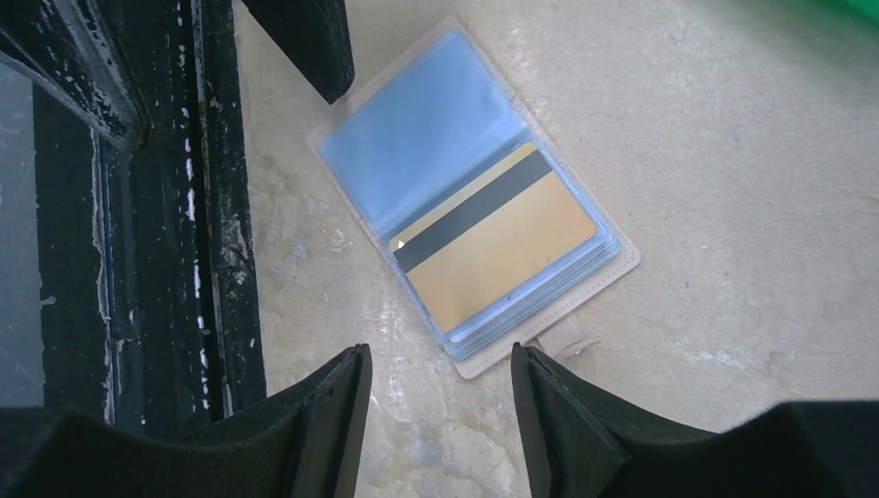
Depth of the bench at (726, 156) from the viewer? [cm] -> 21 cm
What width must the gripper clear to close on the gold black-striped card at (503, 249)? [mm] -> 53 mm
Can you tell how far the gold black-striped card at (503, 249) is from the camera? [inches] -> 8 in
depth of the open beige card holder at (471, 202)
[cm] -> 22 cm
